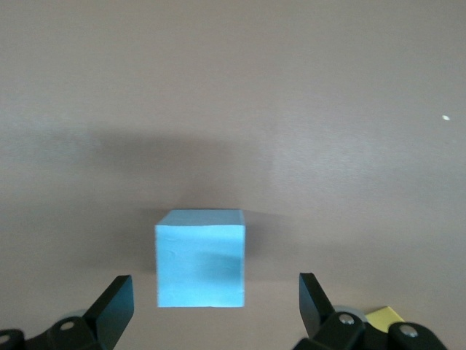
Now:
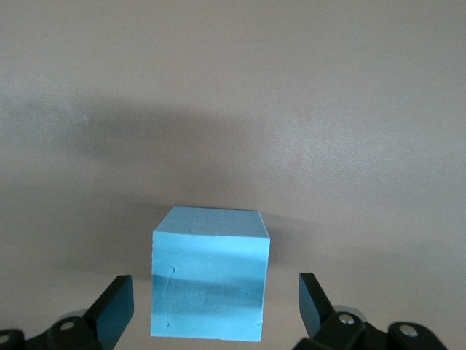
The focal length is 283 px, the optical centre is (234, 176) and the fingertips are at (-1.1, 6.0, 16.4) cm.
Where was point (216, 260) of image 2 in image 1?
[205, 244]
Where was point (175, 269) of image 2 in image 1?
[174, 253]
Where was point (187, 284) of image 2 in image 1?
[184, 265]
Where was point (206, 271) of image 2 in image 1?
[197, 253]
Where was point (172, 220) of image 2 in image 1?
[171, 218]
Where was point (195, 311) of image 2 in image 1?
[191, 285]
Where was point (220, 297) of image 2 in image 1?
[210, 273]
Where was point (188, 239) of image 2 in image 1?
[183, 229]
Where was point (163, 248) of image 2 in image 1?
[164, 237]
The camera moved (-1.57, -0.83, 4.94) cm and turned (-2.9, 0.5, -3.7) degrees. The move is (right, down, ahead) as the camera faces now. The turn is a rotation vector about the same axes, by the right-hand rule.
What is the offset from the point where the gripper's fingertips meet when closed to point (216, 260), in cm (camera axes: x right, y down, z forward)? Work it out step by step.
Same point in image 1: (205, 244)
Lens distortion: small
Corrected for the turn = (205, 244) rotated by (2.9, -0.5, 3.7) degrees = (199, 227)
Parallax in y = 227 − 260 = -33 px
Pixels from centre = 227 − 176 = 51 px
Depth = (focal length × move down − pixels from centre × move ahead) / parallax = (283 × (-0.83) − 51 × 4.94) / (-33) = (-234.89 − 251.94) / (-33) = -486.83 / (-33) = 14.8 cm
Right of the camera = (x − centre x) × depth / focal length = (216 − 234) × 14.8 / 283 = -0.9 cm
Down from the camera = (y − centre y) × depth / focal length = (260 − 176) × 14.8 / 283 = 4.4 cm
Offset = (right, down, depth) − fingertips = (-0.9, 4.4, 14.8) − (-1.1, 6.0, 16.4) = (0.2, -1.6, -1.6) cm
Would closing now pinch that exact spot? maybe
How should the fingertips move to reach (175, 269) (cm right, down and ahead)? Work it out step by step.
Same point in image 1: (174, 253)
Lens distortion: small
Corrected for the turn = (174, 253) rotated by (2.9, -0.5, 3.7) degrees = (168, 234)
Parallax in y = 234 − 269 = -35 px
Pixels from centre = 234 − 176 = 58 px
Depth = (focal length × move down − pixels from centre × move ahead) / parallax = (283 × (-0.83) − 58 × 4.94) / (-35) = (-234.89 − 286.52) / (-35) = -521.41 / (-35) = 14.9 cm
Right of the camera = (x − centre x) × depth / focal length = (175 − 234) × 14.9 / 283 = -3.1 cm
Down from the camera = (y − centre y) × depth / focal length = (269 − 176) × 14.9 / 283 = 4.9 cm
Offset = (right, down, depth) − fingertips = (-3.1, 4.9, 14.9) − (-1.1, 6.0, 16.4) = (-2.0, -1.1, -1.5) cm
Would closing now pinch that exact spot? maybe
